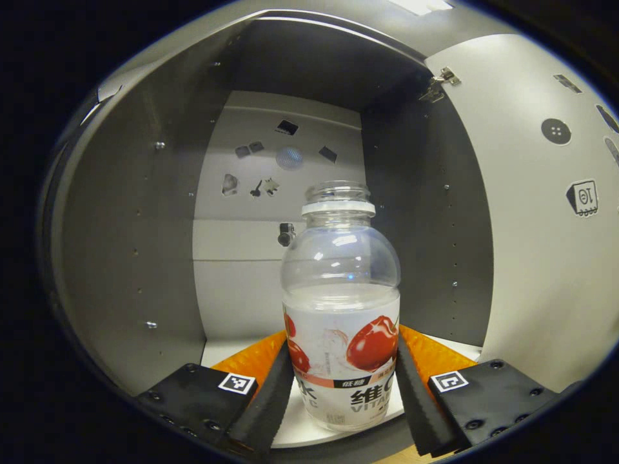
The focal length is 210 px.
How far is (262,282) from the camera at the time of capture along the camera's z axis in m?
0.33

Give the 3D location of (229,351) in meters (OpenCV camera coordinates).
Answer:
(-0.139, 0.216, 0.265)

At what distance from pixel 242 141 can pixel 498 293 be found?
51.5cm

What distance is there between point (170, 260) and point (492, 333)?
1.293 feet

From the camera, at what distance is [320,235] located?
3.87 inches

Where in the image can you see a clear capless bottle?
(342, 309)

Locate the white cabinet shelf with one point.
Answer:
(312, 431)

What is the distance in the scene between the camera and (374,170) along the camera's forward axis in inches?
16.59

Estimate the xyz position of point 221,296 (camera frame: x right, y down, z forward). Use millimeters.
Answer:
(-154, 121, 314)

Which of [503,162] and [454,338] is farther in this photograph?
[454,338]

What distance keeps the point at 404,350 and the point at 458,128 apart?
32.3 centimetres

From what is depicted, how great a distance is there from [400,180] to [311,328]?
0.35 metres

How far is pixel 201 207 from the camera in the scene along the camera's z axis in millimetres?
334

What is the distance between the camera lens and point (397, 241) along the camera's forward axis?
1.137ft

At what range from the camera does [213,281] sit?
314mm

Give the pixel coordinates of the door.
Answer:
(575, 193)

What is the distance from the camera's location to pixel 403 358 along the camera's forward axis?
0.08m

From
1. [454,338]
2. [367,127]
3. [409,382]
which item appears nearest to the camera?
[409,382]

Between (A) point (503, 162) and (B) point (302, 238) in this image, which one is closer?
(B) point (302, 238)

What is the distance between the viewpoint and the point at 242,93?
39.0cm
